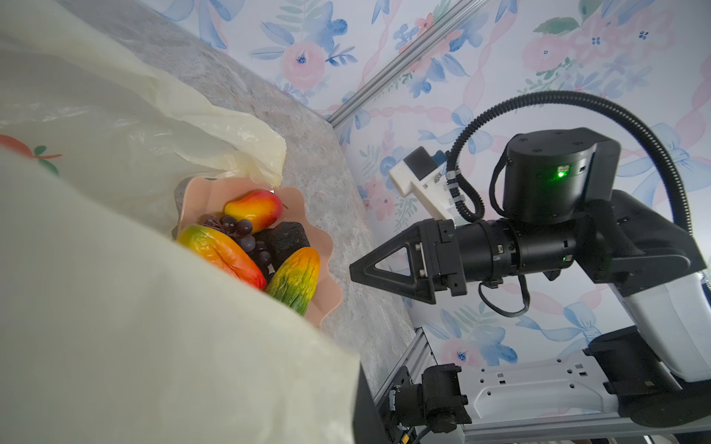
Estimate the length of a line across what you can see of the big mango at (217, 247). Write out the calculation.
Actual size ≈ 8.6 cm
Edges: (185, 228), (264, 277)
Size in pixels = √((264 - 185)² + (277 - 228)²) = 93 px
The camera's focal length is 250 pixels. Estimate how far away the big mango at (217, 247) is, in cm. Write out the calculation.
Depth = focal length · actual size / size in pixels = 250 · 8.6 / 93 = 23.1 cm
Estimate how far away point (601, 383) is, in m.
0.328
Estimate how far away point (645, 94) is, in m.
0.530
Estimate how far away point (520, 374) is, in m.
0.388
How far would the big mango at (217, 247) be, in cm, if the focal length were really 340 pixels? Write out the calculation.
Depth = focal length · actual size / size in pixels = 340 · 8.6 / 93 = 31.4 cm
